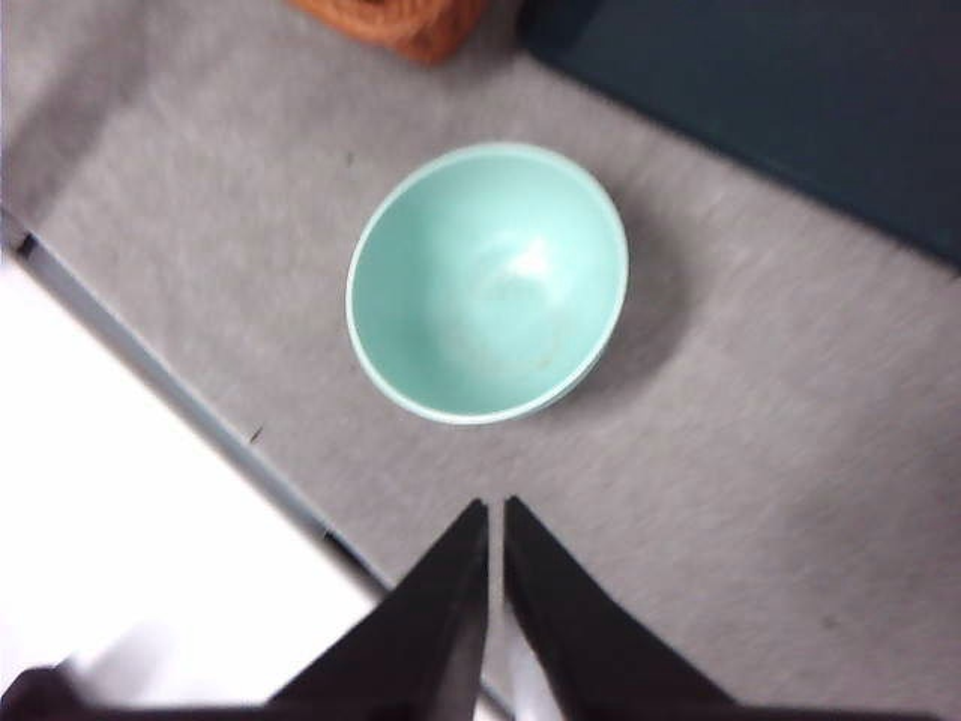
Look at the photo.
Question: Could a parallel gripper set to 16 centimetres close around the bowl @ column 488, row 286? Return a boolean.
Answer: True

